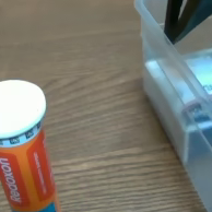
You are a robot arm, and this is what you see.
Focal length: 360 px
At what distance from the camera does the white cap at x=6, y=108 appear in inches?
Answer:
6.2
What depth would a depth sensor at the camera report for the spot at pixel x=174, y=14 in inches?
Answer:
10.0
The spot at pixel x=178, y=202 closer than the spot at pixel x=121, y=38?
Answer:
yep
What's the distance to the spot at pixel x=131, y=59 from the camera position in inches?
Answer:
16.7
